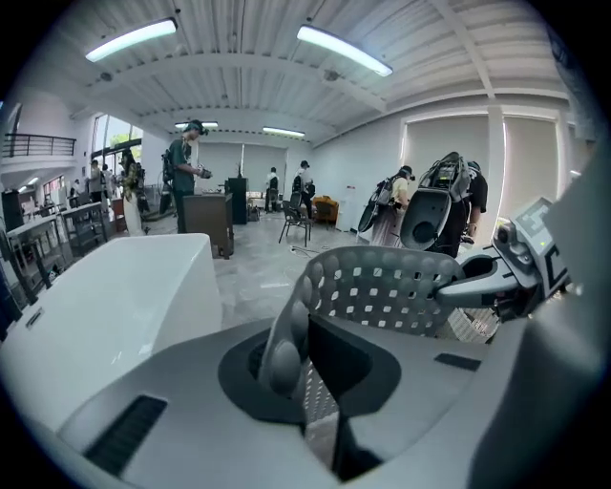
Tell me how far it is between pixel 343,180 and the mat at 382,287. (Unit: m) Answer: 3.92 m
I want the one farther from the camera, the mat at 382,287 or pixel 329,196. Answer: pixel 329,196
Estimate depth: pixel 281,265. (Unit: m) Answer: 1.65 m
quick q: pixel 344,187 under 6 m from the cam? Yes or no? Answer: yes
